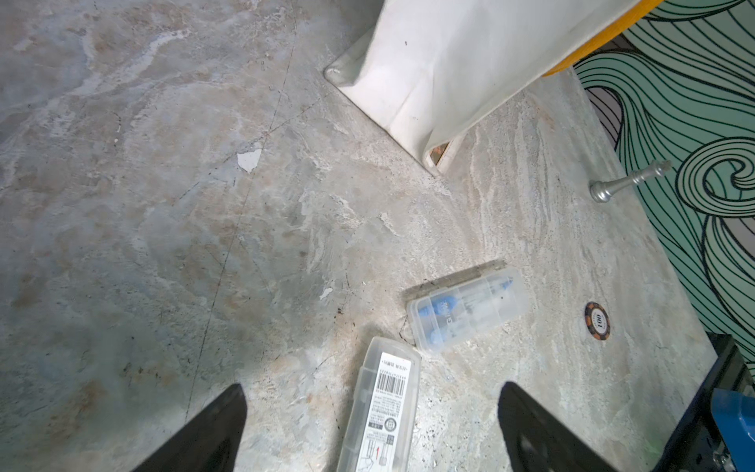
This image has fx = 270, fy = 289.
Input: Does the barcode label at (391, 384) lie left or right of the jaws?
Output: right
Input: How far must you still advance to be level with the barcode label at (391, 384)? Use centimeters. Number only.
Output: 5.9
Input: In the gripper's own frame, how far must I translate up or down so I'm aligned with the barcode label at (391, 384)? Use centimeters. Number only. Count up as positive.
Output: -7.7
